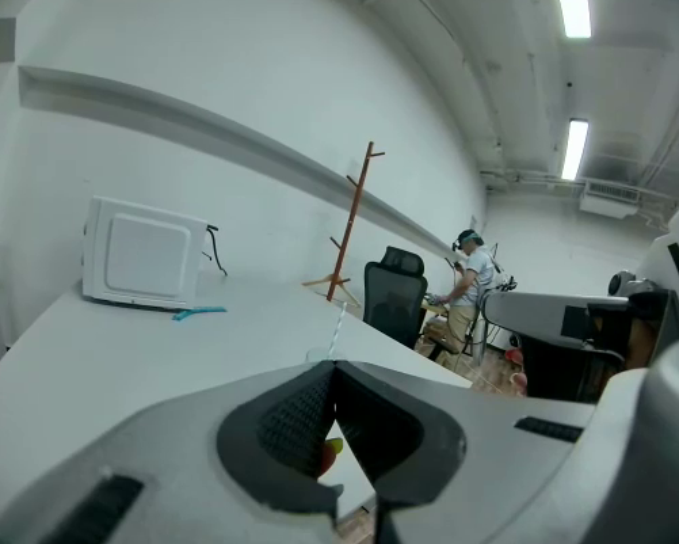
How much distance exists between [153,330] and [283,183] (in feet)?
3.362

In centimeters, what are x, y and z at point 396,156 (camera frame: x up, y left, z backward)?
(94.6, -47.7, -151.9)

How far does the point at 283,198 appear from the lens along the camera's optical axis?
1156 millimetres

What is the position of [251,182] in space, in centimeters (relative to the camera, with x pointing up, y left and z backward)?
(48.9, 48.1, -100.5)

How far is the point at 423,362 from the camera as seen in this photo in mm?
628

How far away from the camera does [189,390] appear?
0.258 meters

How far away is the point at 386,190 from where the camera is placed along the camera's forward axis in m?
1.535

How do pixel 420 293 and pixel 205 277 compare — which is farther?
pixel 420 293

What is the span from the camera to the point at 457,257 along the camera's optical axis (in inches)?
124.21

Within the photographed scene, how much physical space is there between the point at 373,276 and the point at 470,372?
2010 millimetres

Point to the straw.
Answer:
[335, 323]

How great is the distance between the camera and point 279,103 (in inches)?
33.06

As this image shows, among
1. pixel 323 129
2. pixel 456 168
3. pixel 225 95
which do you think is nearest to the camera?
pixel 225 95

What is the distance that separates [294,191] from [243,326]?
0.928 m

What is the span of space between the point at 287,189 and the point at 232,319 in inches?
35.01

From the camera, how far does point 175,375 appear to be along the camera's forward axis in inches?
10.69

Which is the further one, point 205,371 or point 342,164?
point 342,164

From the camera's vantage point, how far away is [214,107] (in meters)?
0.660
